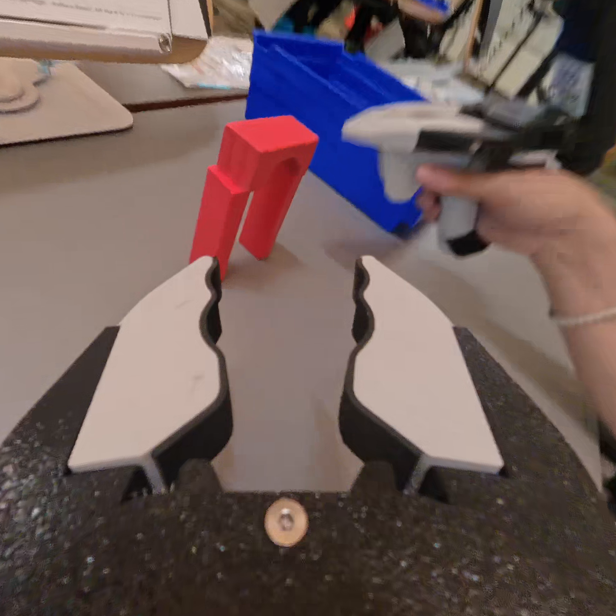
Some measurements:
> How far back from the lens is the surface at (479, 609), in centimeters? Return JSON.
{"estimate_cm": 4.5}
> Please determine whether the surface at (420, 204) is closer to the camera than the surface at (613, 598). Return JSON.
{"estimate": false}
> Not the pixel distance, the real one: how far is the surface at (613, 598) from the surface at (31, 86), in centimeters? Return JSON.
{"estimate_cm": 49.5}
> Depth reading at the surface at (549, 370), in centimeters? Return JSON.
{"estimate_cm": 37.5}
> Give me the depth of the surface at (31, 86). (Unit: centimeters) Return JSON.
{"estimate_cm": 31.7}
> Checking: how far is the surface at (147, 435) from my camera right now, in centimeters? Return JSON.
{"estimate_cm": 6.4}
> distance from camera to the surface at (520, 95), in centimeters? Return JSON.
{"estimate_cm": 248.2}
